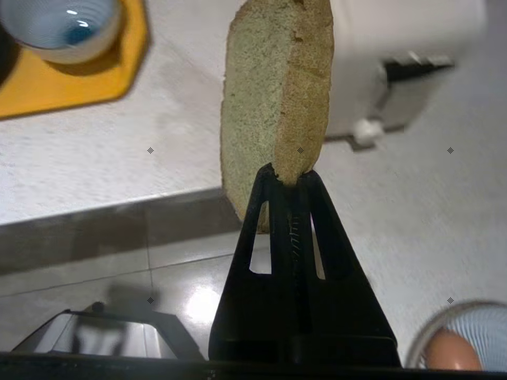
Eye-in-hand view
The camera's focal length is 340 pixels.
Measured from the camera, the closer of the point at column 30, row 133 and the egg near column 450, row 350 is the egg near column 450, row 350.
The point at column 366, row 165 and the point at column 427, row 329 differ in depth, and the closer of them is the point at column 427, row 329.
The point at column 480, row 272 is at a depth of 346mm.
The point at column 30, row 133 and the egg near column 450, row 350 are 464mm apart.
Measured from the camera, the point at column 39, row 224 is 355mm away.
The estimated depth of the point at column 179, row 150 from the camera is 377mm.
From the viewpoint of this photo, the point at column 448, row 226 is 359mm away.
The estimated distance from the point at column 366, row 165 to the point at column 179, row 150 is 207mm.
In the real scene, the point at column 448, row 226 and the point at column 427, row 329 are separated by 108mm, point to point.
